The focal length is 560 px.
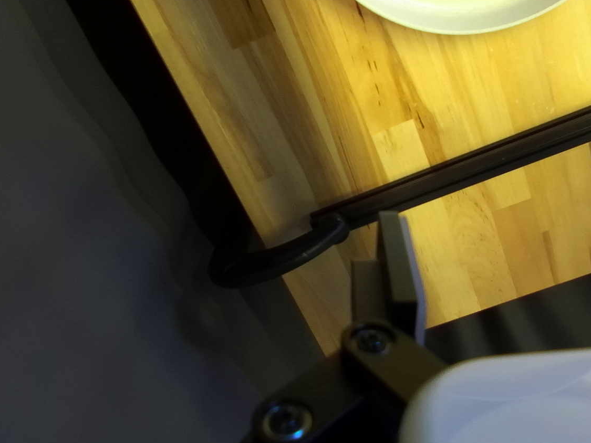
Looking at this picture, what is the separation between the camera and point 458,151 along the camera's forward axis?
441 mm

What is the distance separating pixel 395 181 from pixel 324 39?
125 millimetres

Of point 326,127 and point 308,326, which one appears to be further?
point 308,326

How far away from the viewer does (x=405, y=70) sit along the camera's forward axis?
415 mm

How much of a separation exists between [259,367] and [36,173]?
0.861ft

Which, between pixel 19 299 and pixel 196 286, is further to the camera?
pixel 196 286

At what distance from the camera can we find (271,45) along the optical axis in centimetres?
41.1

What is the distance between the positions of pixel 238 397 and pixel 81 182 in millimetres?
224

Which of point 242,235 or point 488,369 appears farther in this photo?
point 242,235

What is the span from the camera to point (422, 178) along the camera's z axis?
0.446m

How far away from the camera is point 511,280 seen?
491 millimetres

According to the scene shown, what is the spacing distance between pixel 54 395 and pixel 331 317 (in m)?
0.246

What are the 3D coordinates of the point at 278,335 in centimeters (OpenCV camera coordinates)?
(-1.6, 10.9, 53.6)

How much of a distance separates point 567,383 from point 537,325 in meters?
0.481

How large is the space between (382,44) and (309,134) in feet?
0.282

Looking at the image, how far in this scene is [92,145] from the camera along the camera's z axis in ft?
1.554

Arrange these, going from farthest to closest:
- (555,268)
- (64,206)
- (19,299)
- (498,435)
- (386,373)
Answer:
(555,268) > (64,206) > (19,299) > (386,373) > (498,435)

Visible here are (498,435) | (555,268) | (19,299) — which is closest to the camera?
(498,435)

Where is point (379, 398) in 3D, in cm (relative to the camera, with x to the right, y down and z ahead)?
(1.5, 3.1, 9.6)

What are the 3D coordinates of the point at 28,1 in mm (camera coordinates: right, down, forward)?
(-192, -159, 426)

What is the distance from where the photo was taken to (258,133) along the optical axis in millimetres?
440

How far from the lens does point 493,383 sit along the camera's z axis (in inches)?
2.88

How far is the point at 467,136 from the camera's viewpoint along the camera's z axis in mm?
436
